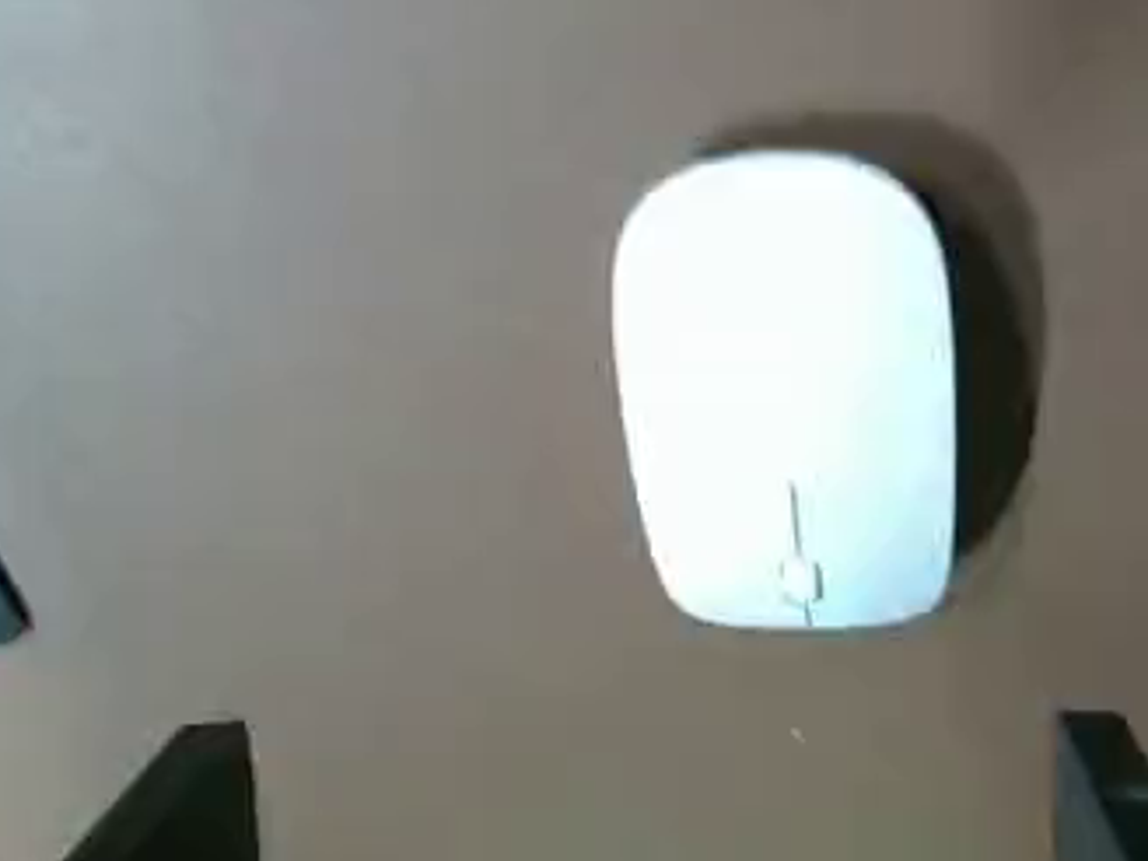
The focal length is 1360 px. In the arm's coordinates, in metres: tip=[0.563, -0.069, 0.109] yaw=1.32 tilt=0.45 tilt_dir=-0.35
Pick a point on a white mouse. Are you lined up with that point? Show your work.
White mouse: at (778, 281)
Spot straight below the gripper: (716, 281)
Offset right in the image ~ 0.010 m
Offset up in the image ~ 0.001 m
Image right, in the arm's axes = (cos(yaw), sin(yaw)) = (cos(1.32), sin(1.32)) = (0.248, 0.969)
Image up, in the arm's axes = (-sin(yaw), cos(yaw)) = (-0.969, 0.248)
Move = offset right * image right + offset up * image up = 0.010 * (0.248, 0.969) + 0.001 * (-0.969, 0.248) = (0.002, 0.010) m
New position = tip + move = (0.563, -0.069) + (0.002, 0.010) = (0.565, -0.059) m
Distance to move = sqrt(0.002**2 + 0.010**2) = 0.010 m
Lined up (within 0.02 m)? 0.010 < 0.02, so yes
